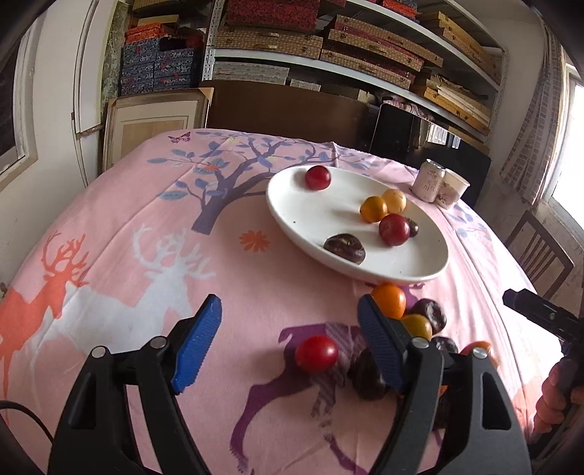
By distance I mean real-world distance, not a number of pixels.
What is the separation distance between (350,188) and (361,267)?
224 mm

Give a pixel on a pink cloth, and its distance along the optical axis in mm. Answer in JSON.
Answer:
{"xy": [153, 219], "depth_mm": 230}

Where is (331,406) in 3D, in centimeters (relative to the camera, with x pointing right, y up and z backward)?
(3.0, -11.7, -12.5)

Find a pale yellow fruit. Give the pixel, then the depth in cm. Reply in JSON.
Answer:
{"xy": [394, 200], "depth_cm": 32.7}

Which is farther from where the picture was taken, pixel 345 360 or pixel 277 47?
pixel 277 47

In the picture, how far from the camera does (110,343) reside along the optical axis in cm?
11.7

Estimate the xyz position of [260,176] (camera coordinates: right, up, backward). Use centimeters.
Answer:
(-4.7, 10.6, -35.8)

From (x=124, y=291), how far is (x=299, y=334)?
15.6cm

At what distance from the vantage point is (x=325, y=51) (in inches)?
32.41

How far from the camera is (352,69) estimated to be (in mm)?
886

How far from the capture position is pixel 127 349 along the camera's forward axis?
0.394 ft

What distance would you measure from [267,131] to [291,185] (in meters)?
0.893

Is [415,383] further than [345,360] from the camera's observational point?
No

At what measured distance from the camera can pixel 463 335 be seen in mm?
182

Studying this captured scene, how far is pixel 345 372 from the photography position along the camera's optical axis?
5.80 inches

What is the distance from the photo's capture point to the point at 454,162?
1.077m

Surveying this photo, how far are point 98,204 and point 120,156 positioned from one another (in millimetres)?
1091

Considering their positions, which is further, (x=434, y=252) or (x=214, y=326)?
(x=434, y=252)

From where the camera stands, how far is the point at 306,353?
0.134 metres
